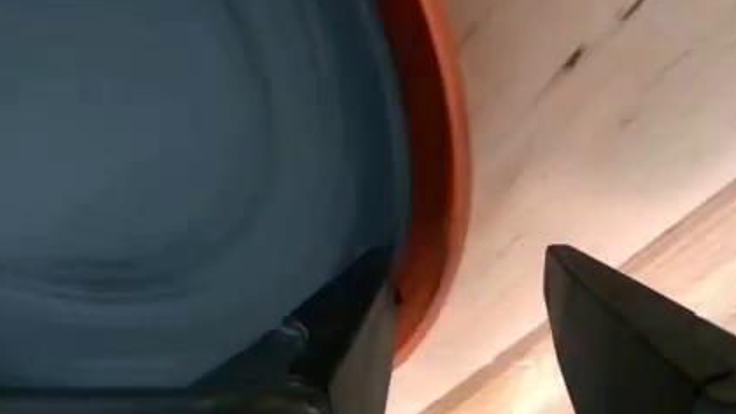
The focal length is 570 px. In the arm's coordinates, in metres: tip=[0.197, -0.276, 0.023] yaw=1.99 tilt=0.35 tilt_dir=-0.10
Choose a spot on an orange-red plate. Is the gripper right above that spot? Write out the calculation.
Orange-red plate: pixel (440, 116)
Going straight down, the gripper lands at: (473, 247)
Offset right in the image ≈ -0.007 m
Offset up in the image ≈ 0.028 m
Image right, in the arm's axes = (cos(yaw), sin(yaw)) = (cos(1.99), sin(1.99)) = (-0.407, 0.913)
Image up, in the arm's axes = (-sin(yaw), cos(yaw)) = (-0.913, -0.407)
Move = offset right × image right + offset up × image up = -0.007 × (-0.407, 0.913) + 0.028 × (-0.913, -0.407) = (-0.023, -0.018) m
Goal = tip + move = (0.197, -0.276) + (-0.023, -0.018) = (0.174, -0.294) m
Length of the move = √((-0.023)² + (-0.018)²) = 0.029 m
Lined up (within 0.02 m)? 0.029 ≥ 0.02, so no
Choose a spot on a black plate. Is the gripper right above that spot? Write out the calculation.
Black plate: pixel (114, 81)
Going straight down, the gripper lands at: (473, 247)
Offset right in the image ≈ -0.077 m
Offset up in the image ≈ 0.026 m
Image right, in the arm's axes = (cos(yaw), sin(yaw)) = (cos(1.99), sin(1.99)) = (-0.407, 0.913)
Image up, in the arm's axes = (-sin(yaw), cos(yaw)) = (-0.913, -0.407)
Move = offset right × image right + offset up × image up = -0.077 × (-0.407, 0.913) + 0.026 × (-0.913, -0.407) = (0.008, -0.081) m
Goal = tip + move = (0.197, -0.276) + (0.008, -0.081) = (0.205, -0.357) m
Length of the move = √(0.008² + (-0.081)²) = 0.081 m
Lined up (within 0.02 m)? 0.081 ≥ 0.02, so no
